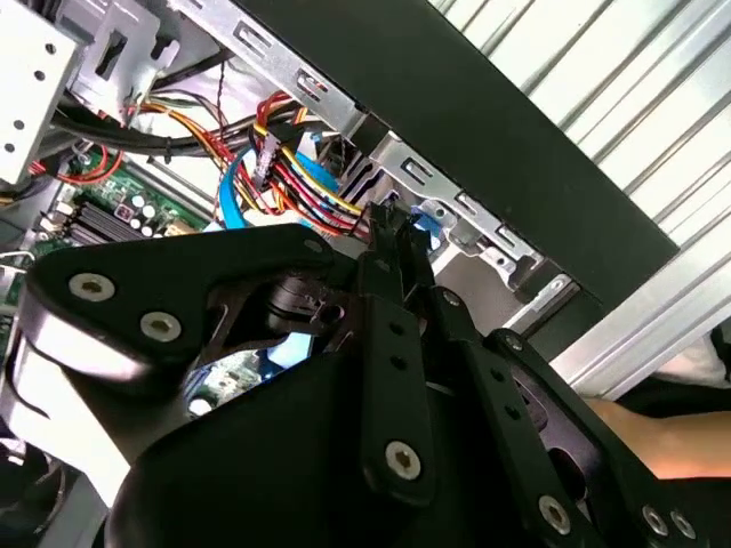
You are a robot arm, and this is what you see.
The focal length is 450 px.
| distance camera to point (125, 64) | 241 mm |
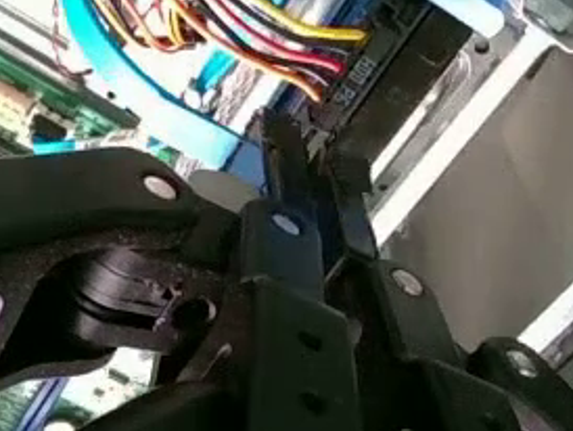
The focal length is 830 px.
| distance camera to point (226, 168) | 156 mm |
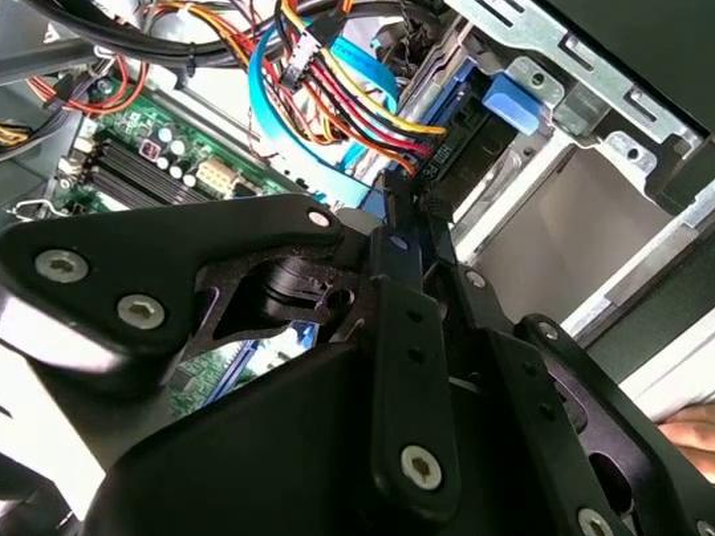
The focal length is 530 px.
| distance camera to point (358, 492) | 64 mm |
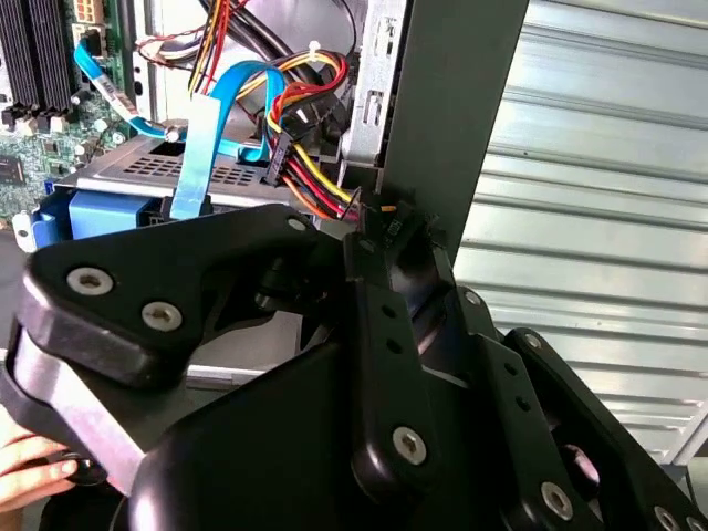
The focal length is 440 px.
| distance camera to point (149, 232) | 84 mm |
